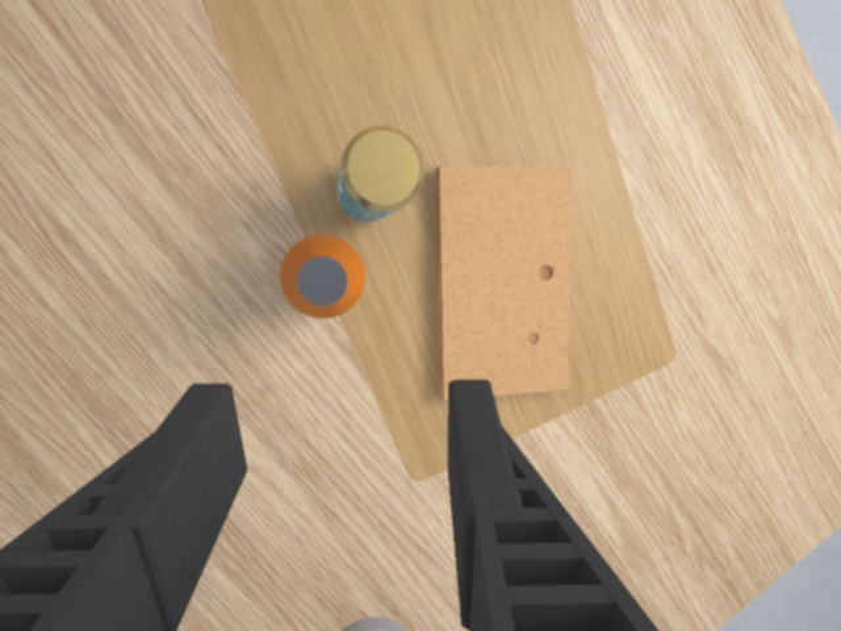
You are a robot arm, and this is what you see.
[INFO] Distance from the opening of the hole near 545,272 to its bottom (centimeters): 0.6 centimeters
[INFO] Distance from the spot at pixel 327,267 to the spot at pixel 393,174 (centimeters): 7.2 centimeters
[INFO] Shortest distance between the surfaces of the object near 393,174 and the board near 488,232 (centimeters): 3.5 centimeters
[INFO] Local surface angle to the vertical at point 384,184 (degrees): 90 deg
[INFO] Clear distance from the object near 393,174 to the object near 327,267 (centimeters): 2.4 centimeters
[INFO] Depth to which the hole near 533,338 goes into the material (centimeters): 0.5 centimeters
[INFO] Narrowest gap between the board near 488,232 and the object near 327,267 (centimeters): 7.4 centimeters
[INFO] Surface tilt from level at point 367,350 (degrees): 0 deg
